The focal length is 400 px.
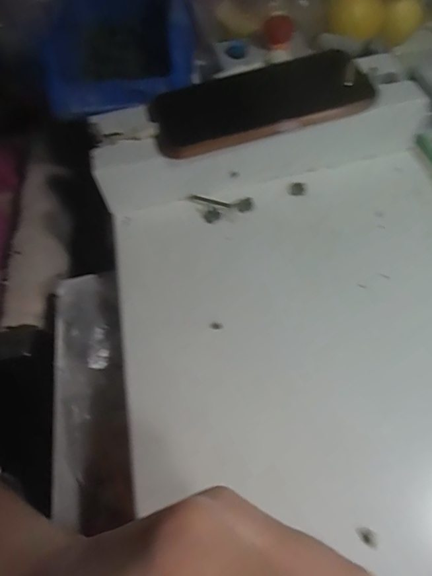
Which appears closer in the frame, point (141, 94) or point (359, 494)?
point (141, 94)

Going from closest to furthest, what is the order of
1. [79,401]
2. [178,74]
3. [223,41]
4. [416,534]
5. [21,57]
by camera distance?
[79,401] < [178,74] < [223,41] < [21,57] < [416,534]

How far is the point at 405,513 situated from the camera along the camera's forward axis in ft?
1.899

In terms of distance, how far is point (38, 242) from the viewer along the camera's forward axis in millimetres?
417

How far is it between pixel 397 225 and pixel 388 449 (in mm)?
334

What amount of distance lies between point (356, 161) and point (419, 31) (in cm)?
19.9

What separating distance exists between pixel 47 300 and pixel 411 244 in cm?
40.6

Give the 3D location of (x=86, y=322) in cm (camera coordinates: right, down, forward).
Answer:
(-10.2, 2.7, 32.1)

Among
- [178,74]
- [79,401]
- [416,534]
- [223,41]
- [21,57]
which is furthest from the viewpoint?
[416,534]

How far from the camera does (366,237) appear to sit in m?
0.475

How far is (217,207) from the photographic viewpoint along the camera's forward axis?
320 millimetres

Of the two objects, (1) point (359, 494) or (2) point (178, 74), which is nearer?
(2) point (178, 74)

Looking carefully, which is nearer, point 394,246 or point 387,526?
point 394,246

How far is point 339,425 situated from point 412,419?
0.101 metres

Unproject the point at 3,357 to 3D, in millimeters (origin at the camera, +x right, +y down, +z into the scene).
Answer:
(-183, 59, 348)

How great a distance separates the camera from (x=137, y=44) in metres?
0.536

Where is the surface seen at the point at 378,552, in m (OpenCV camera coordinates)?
(0.235, 0.381, 0.583)

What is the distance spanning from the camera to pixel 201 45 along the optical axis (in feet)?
1.325

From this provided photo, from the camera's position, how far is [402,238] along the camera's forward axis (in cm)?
47.2

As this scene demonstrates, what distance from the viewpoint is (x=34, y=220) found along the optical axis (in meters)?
0.434

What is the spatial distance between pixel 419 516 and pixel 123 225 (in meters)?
0.573

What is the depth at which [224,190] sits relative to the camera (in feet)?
1.085

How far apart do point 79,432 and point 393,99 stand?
33.9cm
